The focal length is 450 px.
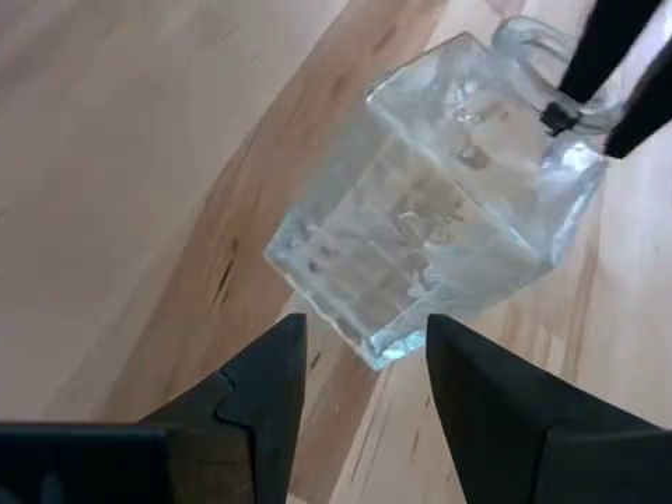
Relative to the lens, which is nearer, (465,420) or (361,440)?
(465,420)

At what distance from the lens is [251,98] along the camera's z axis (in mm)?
174

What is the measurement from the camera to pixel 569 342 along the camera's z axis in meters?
0.220

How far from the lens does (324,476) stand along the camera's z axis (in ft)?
0.481

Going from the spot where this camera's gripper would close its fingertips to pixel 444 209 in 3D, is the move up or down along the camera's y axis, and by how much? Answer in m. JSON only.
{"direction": "up", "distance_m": 0.029}

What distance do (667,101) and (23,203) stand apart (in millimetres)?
155

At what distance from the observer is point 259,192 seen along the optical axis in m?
0.165

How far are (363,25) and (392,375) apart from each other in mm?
160

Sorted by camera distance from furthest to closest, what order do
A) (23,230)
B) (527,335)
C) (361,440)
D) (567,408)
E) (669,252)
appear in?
1. (669,252)
2. (527,335)
3. (361,440)
4. (23,230)
5. (567,408)

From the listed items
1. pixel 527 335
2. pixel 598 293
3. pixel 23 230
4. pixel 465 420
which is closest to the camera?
pixel 465 420

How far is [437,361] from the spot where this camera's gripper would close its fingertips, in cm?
1.9

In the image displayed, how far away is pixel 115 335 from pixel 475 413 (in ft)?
0.334

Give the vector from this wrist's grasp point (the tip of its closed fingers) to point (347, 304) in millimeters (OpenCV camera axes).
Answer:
(-6, -5, 24)

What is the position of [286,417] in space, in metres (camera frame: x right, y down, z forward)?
(-0.009, 0.029, 0.079)

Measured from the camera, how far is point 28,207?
0.422ft

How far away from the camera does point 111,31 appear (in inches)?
6.12

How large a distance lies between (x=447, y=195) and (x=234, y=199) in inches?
3.58

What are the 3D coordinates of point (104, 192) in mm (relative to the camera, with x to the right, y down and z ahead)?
(-72, -18, 139)

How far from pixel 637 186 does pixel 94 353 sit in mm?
318

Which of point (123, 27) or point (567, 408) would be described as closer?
point (567, 408)

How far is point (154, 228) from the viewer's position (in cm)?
14.4

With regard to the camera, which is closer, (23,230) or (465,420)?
(465,420)

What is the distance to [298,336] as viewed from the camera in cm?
9.1

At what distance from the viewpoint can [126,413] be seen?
4.95 inches

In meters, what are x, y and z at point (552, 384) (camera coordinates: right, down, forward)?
(0.034, 0.021, 0.070)

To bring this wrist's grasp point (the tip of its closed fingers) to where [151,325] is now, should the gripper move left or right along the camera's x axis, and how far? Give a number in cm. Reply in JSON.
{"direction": "left", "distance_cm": 6.4}

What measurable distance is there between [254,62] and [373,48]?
0.209ft
